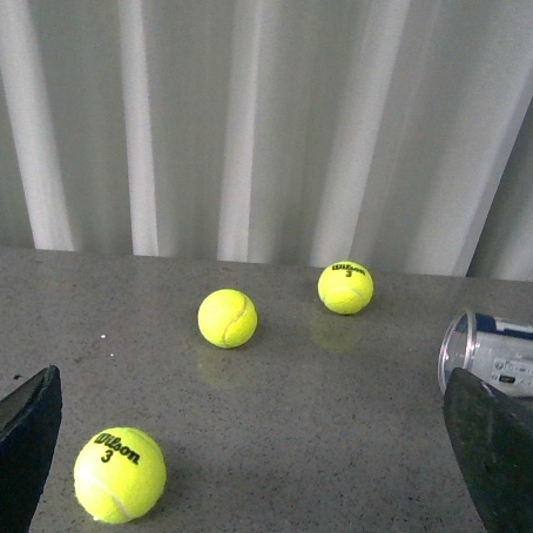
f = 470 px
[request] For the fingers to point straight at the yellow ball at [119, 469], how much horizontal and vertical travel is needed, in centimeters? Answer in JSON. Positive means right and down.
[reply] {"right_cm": -6.9, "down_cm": 19.9}
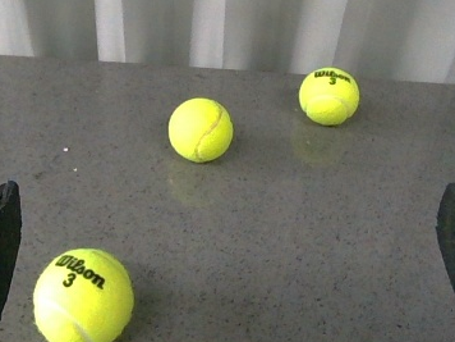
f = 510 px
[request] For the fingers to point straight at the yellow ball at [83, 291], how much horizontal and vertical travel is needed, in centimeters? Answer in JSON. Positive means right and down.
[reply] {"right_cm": -6.9, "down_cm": 19.9}
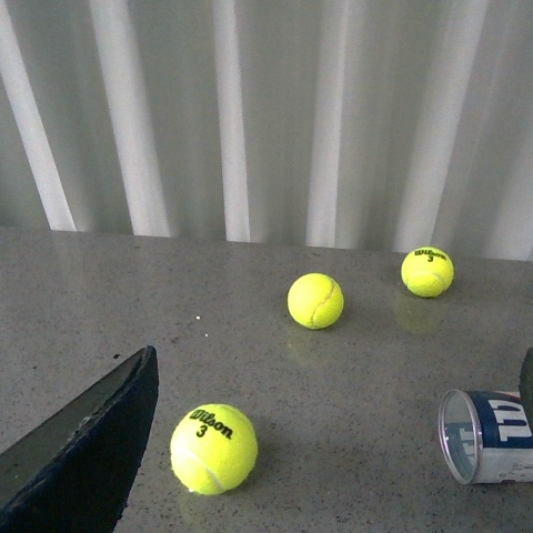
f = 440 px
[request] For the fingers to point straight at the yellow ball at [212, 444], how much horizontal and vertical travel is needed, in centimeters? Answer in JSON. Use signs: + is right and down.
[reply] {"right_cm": -6.8, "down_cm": 19.9}
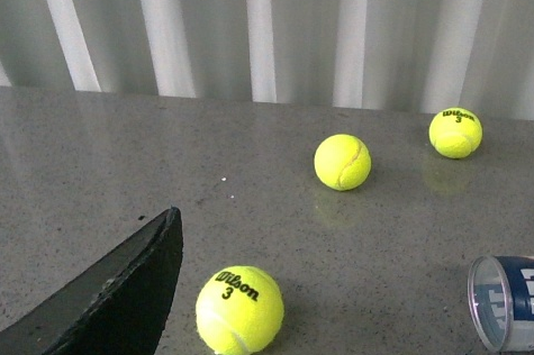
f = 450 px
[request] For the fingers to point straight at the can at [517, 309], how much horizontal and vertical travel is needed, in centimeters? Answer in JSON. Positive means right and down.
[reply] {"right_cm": 13.4, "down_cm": 20.2}
